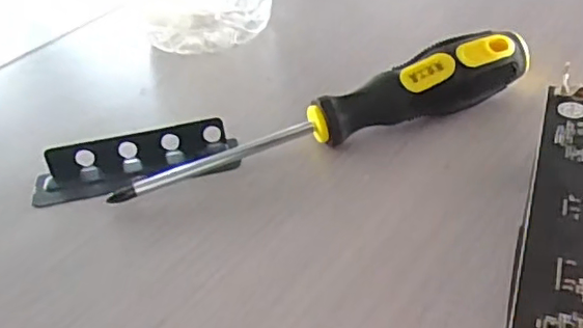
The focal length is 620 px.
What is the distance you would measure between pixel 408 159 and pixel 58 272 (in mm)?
155

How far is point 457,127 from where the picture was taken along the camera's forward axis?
29.1cm

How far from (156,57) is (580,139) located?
0.25m

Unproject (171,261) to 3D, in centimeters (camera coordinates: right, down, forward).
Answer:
(-4.7, 3.8, 24.1)

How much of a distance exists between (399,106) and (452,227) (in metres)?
0.07

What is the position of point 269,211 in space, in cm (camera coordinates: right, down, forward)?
(-0.9, 2.0, 25.9)

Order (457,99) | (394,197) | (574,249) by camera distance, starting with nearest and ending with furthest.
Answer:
(574,249), (394,197), (457,99)

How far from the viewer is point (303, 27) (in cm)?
40.6

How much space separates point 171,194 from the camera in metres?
0.27

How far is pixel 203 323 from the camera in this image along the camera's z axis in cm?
21.6

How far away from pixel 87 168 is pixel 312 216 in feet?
0.38

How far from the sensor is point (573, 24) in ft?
1.22

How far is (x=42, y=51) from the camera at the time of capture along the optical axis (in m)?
0.40

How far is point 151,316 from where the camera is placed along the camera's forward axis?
22.2cm

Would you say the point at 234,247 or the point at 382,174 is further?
the point at 382,174

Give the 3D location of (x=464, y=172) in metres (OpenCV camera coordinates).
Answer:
(0.075, 0.004, 0.266)

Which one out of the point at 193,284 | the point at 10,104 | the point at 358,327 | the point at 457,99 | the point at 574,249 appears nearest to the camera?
the point at 574,249

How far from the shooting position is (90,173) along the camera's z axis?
0.960 ft

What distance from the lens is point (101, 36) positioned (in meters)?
0.41

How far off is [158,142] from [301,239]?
3.72 inches

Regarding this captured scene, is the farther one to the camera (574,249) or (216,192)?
(216,192)

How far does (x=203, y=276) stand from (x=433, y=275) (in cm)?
8.5

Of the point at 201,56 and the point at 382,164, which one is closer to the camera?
the point at 382,164
